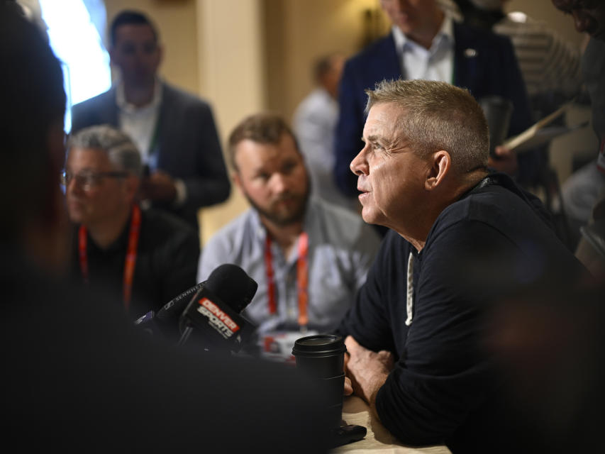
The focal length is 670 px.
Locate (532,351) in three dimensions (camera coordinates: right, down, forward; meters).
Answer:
(0.45, 0.24, 1.29)

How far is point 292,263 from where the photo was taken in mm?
2777

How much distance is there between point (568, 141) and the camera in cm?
202

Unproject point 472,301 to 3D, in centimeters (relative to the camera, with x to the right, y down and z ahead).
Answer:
(32, 14, 127)

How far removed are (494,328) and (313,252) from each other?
1.54 metres

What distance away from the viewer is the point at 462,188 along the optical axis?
1.49m

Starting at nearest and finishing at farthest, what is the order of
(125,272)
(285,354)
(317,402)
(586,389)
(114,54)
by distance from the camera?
1. (317,402)
2. (586,389)
3. (285,354)
4. (125,272)
5. (114,54)

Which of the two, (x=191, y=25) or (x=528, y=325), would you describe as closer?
(x=528, y=325)

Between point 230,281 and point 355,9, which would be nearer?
point 230,281

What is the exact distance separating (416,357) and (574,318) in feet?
0.99

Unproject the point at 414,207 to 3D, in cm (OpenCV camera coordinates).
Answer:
(25, -4, 151)

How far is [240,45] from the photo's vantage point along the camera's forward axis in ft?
19.3

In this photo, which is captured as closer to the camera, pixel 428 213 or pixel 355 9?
pixel 428 213

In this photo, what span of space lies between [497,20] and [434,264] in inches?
53.9

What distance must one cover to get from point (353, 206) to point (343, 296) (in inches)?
77.7

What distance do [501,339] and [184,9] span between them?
6.55 metres

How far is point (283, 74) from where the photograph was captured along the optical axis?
6459mm

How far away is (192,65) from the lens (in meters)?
7.18

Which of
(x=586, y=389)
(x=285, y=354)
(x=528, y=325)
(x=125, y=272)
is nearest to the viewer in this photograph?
(x=586, y=389)

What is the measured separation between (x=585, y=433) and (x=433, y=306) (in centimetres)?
35

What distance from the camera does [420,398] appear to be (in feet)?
4.12

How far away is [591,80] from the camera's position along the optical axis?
1.79 metres

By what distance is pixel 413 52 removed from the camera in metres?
2.39
